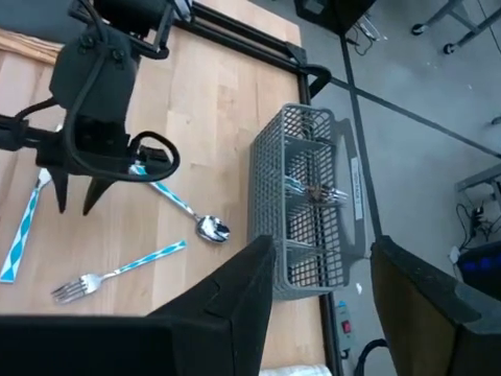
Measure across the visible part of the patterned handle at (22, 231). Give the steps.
Actual span ≈ 12.3 cm
Edges: (5, 282), (37, 188)
Span in pixels = √((37 − 5)² + (282 − 188)²) = 99 px
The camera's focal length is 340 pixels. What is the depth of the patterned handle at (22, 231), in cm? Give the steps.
Depth = focal length × actual span / span in pixels = 340 × 12.3 / 99 = 42.2 cm
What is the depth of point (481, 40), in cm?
474.7
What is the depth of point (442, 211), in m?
2.499
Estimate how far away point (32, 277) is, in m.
0.409
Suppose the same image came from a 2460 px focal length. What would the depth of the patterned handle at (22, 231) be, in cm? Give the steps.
Depth = focal length × actual span / span in pixels = 2460 × 12.3 / 99 = 305.6 cm
